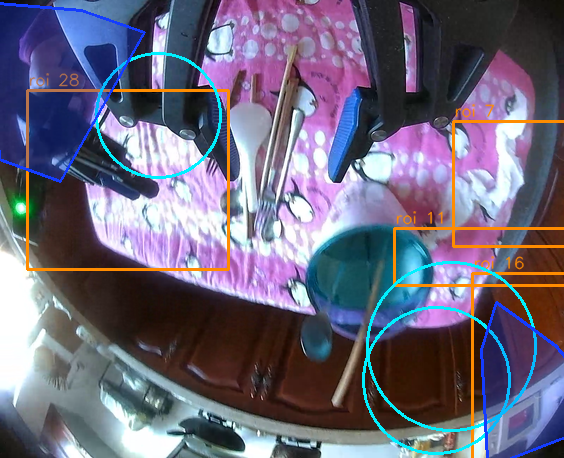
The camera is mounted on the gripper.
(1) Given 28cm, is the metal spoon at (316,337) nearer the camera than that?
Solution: Yes
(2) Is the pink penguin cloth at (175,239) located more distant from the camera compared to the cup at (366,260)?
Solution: Yes
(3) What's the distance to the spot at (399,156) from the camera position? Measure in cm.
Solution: 21.5cm
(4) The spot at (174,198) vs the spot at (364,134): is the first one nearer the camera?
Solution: No
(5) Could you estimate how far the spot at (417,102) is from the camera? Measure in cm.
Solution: 6.1cm
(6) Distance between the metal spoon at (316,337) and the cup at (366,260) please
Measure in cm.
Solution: 8.6cm
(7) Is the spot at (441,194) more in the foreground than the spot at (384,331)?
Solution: No
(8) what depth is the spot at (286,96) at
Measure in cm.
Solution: 20.6cm
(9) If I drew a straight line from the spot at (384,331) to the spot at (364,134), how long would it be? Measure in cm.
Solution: 19.7cm
